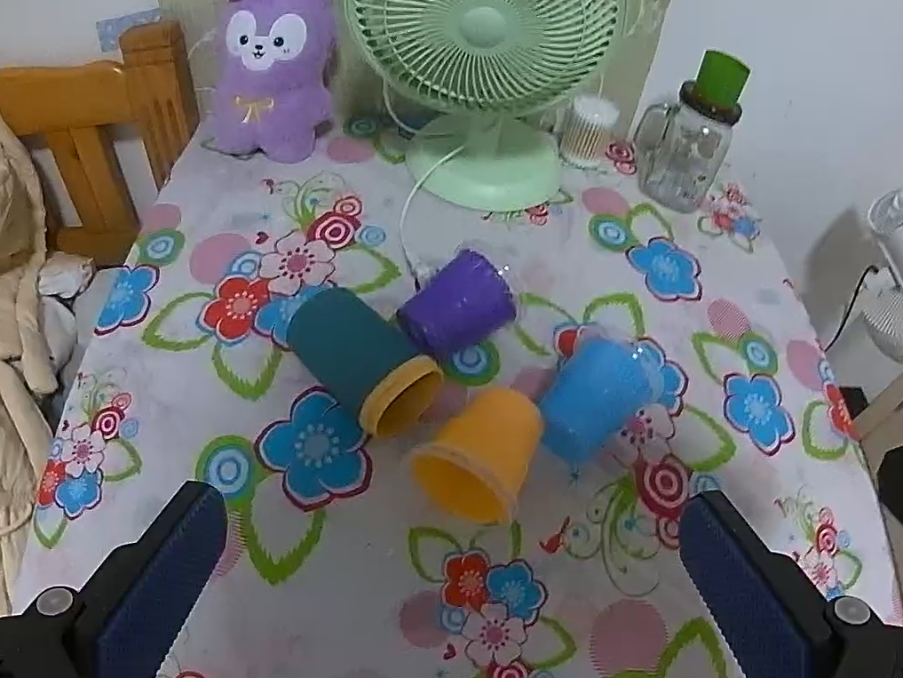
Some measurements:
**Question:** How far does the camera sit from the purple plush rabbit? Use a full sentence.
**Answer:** The distance from the camera to the purple plush rabbit is 48.1 cm.

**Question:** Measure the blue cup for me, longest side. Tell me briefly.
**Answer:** Physically, the blue cup is about 8.9 cm in length.

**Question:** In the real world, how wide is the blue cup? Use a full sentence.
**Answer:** To grasp the blue cup, the gripper must open about 6.1 cm.

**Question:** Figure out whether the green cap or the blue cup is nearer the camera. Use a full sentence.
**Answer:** Of the blue cup and the green cap, the shallower in depth is the blue cup.

